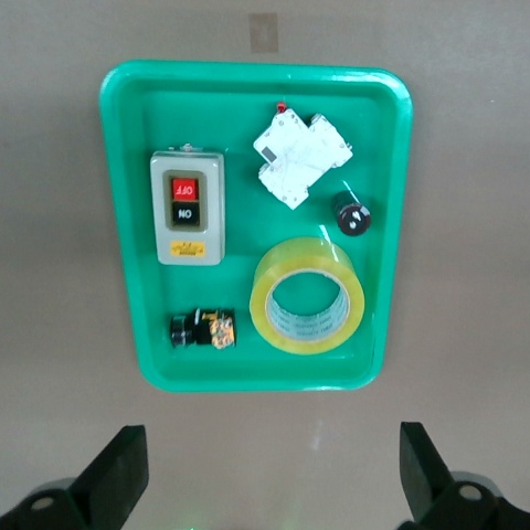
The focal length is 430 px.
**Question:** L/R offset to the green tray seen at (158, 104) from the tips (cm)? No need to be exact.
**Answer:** 12cm to the left

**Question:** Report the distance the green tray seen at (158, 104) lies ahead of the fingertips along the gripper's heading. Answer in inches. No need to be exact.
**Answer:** ~9in

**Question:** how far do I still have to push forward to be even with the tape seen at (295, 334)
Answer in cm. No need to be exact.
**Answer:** ~28cm

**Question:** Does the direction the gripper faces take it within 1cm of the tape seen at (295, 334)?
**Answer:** No

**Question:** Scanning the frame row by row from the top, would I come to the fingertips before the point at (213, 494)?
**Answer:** Yes

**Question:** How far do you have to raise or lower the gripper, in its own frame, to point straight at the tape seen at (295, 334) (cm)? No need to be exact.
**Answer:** 3cm down

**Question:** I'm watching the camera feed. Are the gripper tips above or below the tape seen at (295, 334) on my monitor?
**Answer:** Below

